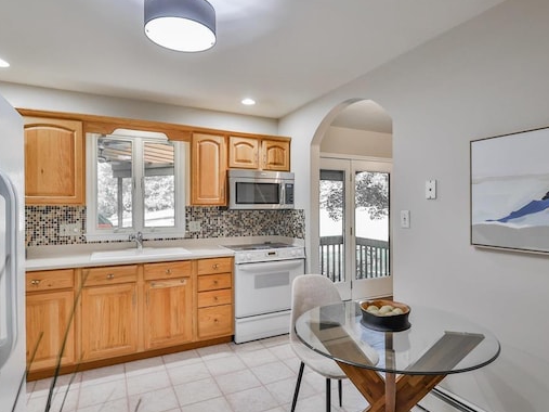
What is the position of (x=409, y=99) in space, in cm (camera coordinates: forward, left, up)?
(244, -98, 77)

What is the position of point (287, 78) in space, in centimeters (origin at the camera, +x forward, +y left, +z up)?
(298, -12, 110)

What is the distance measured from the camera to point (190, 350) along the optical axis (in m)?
3.30

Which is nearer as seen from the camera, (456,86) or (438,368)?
(438,368)

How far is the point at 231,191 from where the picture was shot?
3.71 m

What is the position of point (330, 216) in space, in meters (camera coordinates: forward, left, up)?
(4.55, -0.75, -0.14)

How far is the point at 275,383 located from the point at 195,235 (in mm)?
1860

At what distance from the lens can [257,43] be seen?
2357 mm

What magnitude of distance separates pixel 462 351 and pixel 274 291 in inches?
91.1

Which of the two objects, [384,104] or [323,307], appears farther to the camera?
[384,104]

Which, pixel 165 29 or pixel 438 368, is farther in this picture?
pixel 165 29

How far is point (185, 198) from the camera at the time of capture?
12.2ft

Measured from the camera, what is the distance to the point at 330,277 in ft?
15.0

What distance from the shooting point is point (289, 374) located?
2753 millimetres

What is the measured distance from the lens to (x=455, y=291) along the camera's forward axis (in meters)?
2.09

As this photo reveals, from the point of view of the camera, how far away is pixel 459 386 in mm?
2031

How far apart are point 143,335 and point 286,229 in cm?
190

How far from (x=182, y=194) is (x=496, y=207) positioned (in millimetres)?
2904

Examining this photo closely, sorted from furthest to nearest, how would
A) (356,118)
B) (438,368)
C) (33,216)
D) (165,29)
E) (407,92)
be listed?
(356,118) > (33,216) > (407,92) > (165,29) > (438,368)

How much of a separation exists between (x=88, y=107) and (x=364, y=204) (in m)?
3.46

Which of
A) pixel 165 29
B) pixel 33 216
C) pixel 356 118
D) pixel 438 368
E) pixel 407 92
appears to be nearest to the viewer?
pixel 438 368

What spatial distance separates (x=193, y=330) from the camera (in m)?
3.28

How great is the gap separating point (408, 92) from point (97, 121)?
8.95 ft
